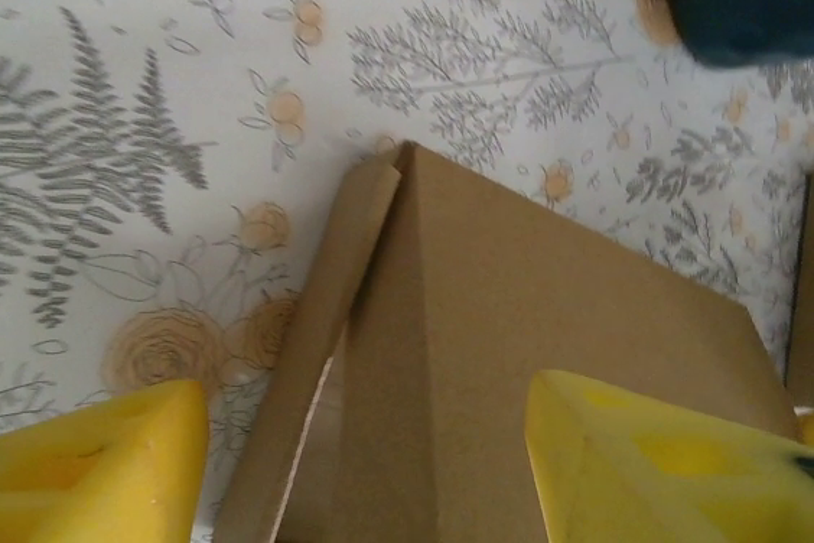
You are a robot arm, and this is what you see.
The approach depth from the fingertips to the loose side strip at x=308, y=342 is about 8 centimetres.
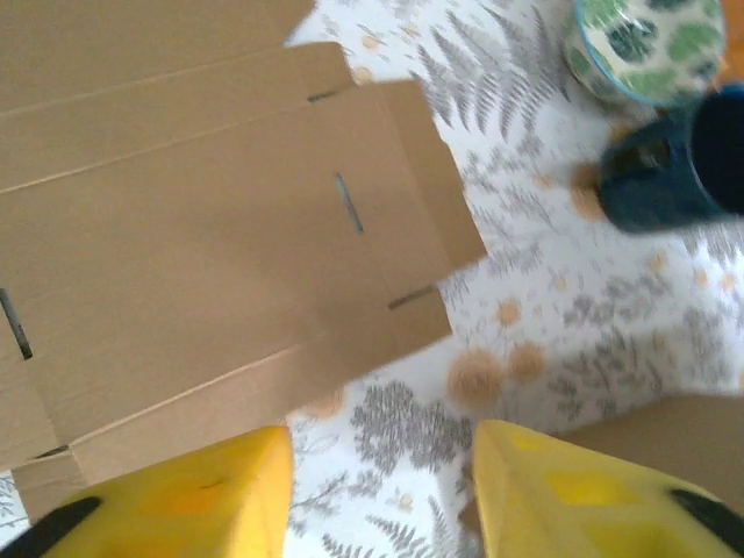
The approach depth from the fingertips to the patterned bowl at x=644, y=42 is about 33 centimetres.
